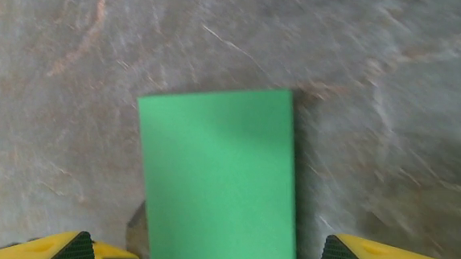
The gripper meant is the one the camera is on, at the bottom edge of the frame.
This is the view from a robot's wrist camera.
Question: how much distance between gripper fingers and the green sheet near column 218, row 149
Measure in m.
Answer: about 0.043 metres

